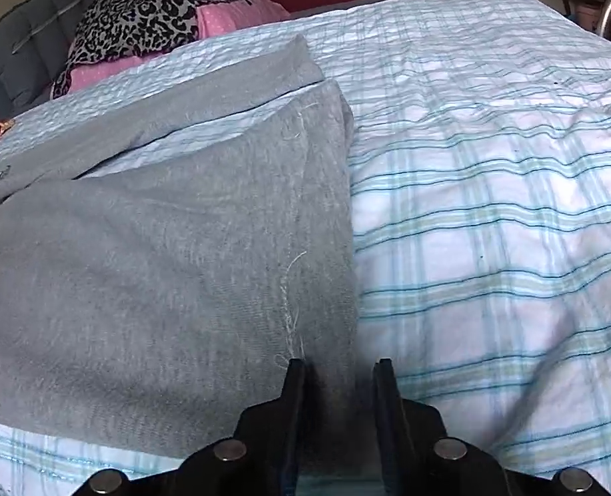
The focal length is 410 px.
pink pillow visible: yep
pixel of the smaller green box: not in this picture
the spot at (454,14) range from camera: 22.3 inches
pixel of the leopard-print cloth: (144,14)
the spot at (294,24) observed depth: 27.9 inches
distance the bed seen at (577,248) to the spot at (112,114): 25.6 inches
